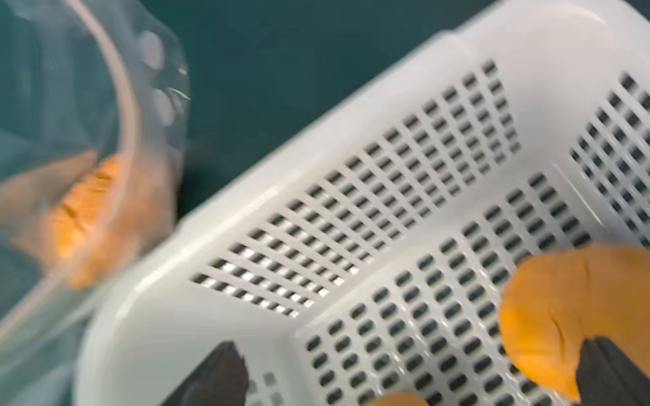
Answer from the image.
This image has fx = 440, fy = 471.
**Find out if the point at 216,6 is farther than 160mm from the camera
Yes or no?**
yes

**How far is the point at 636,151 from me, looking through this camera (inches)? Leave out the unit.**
6.9

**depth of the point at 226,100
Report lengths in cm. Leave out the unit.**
34.9

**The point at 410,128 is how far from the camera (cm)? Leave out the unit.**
19.4

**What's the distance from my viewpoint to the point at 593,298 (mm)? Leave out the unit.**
176

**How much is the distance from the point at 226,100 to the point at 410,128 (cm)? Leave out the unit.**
19.8

